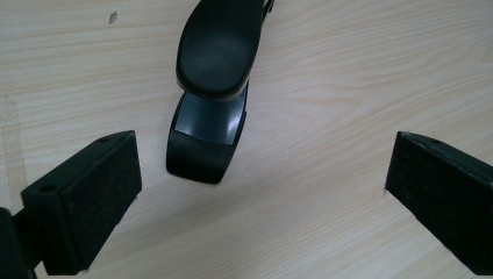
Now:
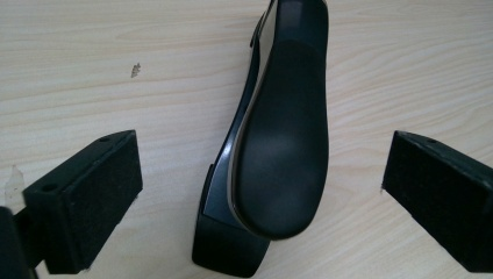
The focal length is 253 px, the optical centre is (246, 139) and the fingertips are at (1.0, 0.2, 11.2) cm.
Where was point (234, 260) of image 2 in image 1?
[201, 166]
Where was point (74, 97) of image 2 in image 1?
[57, 40]
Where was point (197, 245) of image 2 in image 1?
[169, 156]
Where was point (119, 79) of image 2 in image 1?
[97, 25]
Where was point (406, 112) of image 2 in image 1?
[369, 53]
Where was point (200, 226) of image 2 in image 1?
[172, 139]
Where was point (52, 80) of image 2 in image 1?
[35, 26]
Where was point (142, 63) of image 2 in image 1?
[118, 11]
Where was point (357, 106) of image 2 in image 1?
[323, 48]
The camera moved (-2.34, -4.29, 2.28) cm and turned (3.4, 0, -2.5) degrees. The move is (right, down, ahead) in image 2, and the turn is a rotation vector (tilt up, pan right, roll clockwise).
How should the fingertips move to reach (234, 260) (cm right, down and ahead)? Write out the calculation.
Same point in image 1: (201, 166)
Lens distortion: small
Without the rotation = (201, 166) rotated by (-3.4, 0, 2.5) degrees = (199, 179)
Shift in y = 179 − 260 = -81 px
Pixels from centre = 179 − 139 = 40 px
Depth = (focal length × move down − pixels from centre × move ahead) ÷ shift = (253 × (-4.29) − 40 × 2.28) ÷ (-81) = (-1085.37 − 91.2) ÷ (-81) = -1176.57 ÷ (-81) = 14.5 cm
Right of the camera = (x − centre x) × depth ÷ focal length = (234 − 246) × 14.5 ÷ 253 = -0.7 cm
Down from the camera = (y − centre y) × depth ÷ focal length = (260 − 139) × 14.5 ÷ 253 = 6.9 cm
From the fingertips = (right, down, depth) − fingertips = (-0.7, 6.9, 14.5) − (1.0, 0.2, 11.2) = (-1.7, 6.7, 3.3) cm
If I closed now, would that point be between the fingertips? no
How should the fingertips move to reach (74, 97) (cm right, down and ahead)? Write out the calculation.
Same point in image 1: (57, 40)
Lens distortion: small
Without the rotation = (57, 40) rotated by (-3.4, 0, 2.5) degrees = (65, 49)
Shift in y = 49 − 97 = -48 px
Pixels from centre = 49 − 139 = -90 px
Depth = (focal length × move down − pixels from centre × move ahead) ÷ shift = (253 × (-4.29) − (-90) × 2.28) ÷ (-48) = (-1085.37 − (-205.2)) ÷ (-48) = -880.17 ÷ (-48) = 18.3 cm
Right of the camera = (x − centre x) × depth ÷ focal length = (74 − 246) × 18.3 ÷ 253 = -12.4 cm
Down from the camera = (y − centre y) × depth ÷ focal length = (97 − 139) × 18.3 ÷ 253 = -3.0 cm
From the fingertips = (right, down, depth) − fingertips = (-12.4, -3.0, 18.3) − (1.0, 0.2, 11.2) = (-13.4, -3.2, 7.1) cm
If I closed now, would that point be between the fingertips? no
